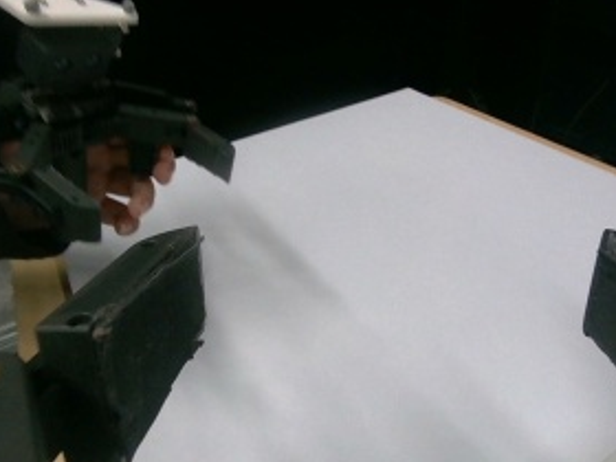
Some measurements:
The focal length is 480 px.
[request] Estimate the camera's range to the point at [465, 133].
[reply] 0.576 meters.
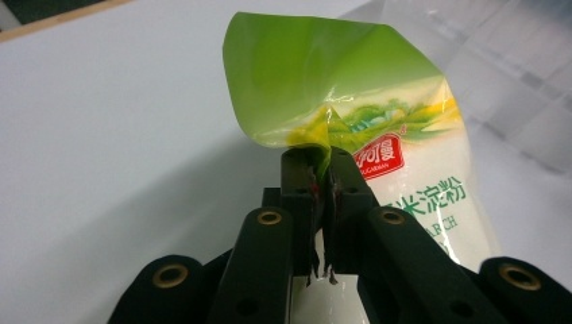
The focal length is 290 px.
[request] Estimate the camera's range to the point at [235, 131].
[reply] 0.223 meters.
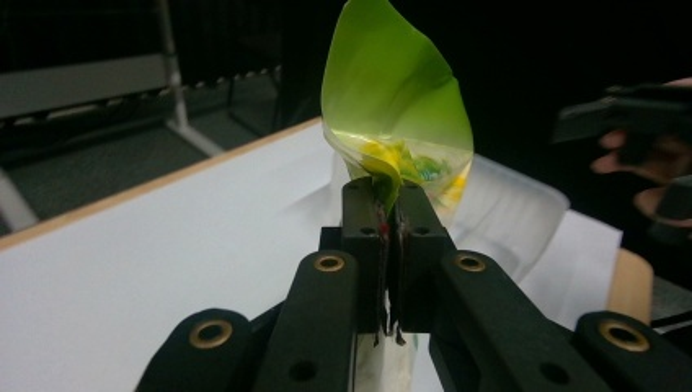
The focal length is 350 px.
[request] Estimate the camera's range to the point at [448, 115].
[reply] 0.140 meters.
